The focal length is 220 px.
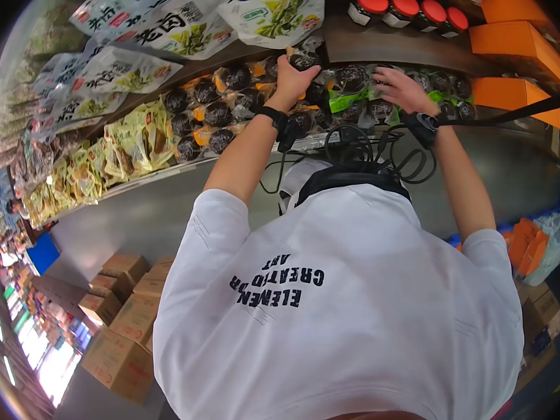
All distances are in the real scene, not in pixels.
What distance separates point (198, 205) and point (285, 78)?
1.026 ft

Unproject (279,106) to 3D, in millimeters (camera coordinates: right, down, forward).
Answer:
(-2, -194, 369)

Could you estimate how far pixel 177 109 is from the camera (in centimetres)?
55.6

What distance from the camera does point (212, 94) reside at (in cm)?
53.1

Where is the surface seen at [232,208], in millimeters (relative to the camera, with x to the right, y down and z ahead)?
(-64, -2, 284)

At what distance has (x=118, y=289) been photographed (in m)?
1.500

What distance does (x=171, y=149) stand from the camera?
0.656m

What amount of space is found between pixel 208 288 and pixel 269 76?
0.550 metres

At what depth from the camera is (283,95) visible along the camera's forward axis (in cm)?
37.4

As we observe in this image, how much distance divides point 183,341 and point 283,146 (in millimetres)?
371

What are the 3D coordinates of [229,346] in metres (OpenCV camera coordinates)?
(-0.042, 0.111, 0.146)

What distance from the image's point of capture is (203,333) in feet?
0.503

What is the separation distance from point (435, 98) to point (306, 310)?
2.308 feet

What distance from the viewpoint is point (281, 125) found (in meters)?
0.383

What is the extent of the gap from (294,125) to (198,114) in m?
0.331

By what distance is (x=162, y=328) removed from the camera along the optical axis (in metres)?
0.161

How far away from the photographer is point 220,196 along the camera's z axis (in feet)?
0.947
